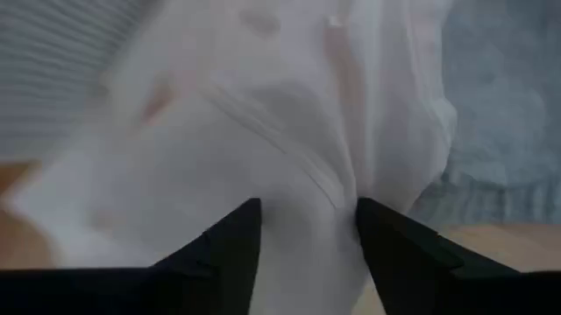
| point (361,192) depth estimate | 10.8 centimetres |
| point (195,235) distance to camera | 11.7 centimetres |
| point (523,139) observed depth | 11.2 centimetres |
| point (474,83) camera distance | 11.4 centimetres |
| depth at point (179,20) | 11.9 centimetres |
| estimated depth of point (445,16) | 11.0 centimetres |
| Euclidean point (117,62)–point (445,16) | 13.7 centimetres |
